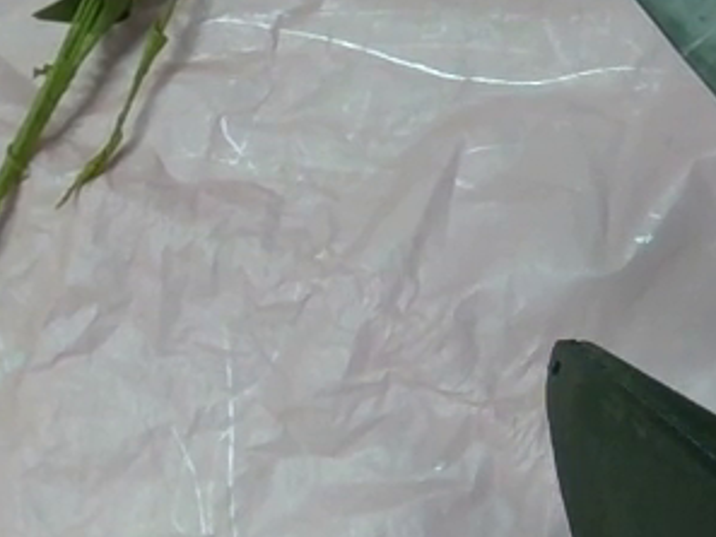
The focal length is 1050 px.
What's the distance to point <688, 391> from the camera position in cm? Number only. 27.9
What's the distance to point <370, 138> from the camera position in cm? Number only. 30.8
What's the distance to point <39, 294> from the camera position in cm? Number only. 33.5
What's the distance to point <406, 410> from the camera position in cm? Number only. 30.0
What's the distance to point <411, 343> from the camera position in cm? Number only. 30.0
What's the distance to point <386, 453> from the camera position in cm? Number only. 30.0
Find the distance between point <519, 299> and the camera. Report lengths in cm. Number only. 29.1
